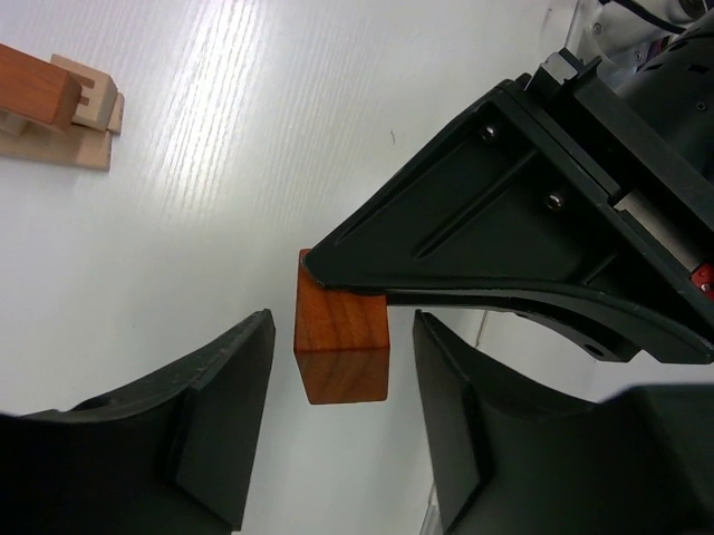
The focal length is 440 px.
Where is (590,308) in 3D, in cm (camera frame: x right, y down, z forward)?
(7.0, 1.2, 13.2)

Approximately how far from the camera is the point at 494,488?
0.211 ft

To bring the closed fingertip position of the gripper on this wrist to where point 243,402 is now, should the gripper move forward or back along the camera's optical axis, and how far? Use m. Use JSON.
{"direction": "back", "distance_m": 0.034}

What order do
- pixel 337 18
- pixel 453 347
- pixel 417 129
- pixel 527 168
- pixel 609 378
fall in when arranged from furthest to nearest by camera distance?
pixel 609 378, pixel 417 129, pixel 337 18, pixel 527 168, pixel 453 347

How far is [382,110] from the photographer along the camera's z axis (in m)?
0.360

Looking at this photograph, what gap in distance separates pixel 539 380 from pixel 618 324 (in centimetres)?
33.9

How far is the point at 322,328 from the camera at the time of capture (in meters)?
0.139

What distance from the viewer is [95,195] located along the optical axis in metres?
0.294

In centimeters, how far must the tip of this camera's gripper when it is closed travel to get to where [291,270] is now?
20.4

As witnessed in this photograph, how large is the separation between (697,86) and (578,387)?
0.394 meters

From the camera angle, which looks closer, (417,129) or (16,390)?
(16,390)

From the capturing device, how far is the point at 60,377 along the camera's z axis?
0.979ft

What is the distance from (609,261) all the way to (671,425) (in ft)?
0.367

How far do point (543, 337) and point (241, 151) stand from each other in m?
0.336

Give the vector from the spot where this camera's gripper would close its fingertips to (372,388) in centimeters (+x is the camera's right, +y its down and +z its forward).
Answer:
(1.1, 2.4, 0.5)

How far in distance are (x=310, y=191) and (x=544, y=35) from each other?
0.898 ft

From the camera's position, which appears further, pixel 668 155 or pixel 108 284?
pixel 108 284

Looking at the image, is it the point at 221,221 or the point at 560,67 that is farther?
the point at 221,221

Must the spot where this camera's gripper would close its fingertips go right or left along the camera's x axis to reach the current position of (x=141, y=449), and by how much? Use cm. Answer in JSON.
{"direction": "left", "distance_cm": 2.5}

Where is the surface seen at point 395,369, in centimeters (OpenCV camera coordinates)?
(3.0, 9.0, 38.8)

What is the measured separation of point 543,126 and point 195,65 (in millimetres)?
267

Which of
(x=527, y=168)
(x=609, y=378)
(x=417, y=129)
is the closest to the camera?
(x=527, y=168)

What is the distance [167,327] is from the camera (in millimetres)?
319

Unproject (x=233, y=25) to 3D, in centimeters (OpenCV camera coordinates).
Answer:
(-9.2, -17.6, 31.3)

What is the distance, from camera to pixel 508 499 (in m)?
0.064

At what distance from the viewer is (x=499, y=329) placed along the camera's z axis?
0.421m

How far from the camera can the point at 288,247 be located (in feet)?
1.130
